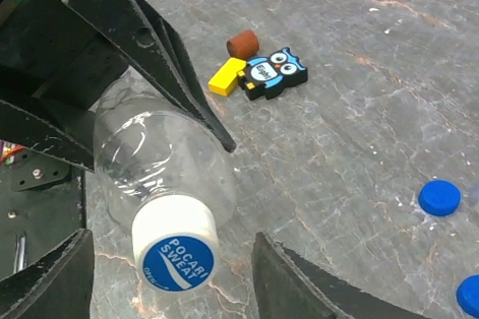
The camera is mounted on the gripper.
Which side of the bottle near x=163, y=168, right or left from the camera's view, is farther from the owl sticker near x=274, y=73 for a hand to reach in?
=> Left.
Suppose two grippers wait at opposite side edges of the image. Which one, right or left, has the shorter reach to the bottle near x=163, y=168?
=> Left.
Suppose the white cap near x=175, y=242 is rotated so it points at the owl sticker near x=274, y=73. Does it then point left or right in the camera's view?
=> Right.
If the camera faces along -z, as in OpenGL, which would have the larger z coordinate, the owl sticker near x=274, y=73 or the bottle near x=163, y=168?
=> The bottle.
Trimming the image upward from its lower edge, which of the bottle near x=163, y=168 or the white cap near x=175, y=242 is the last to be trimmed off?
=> The bottle.
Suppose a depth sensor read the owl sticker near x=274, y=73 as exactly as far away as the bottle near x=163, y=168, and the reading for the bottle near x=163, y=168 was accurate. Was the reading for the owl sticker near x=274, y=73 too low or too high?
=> Too low.
